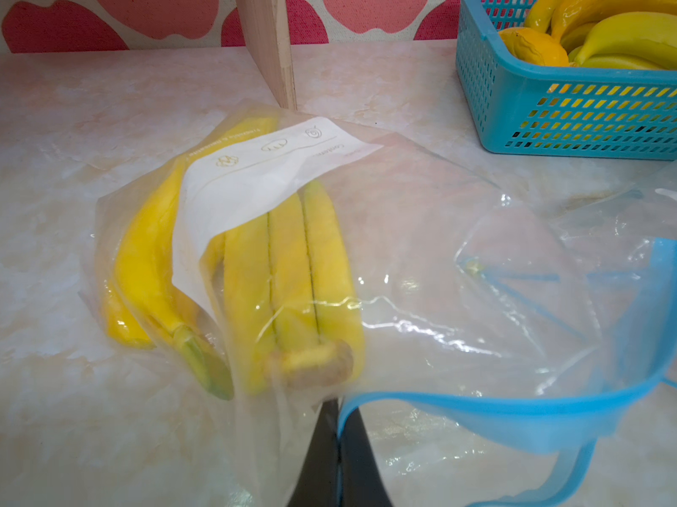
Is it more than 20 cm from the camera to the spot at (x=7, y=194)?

yep

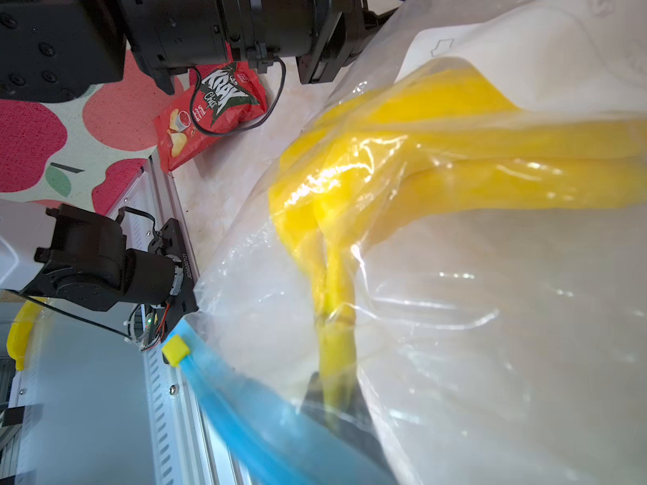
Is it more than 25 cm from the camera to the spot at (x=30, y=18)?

nope

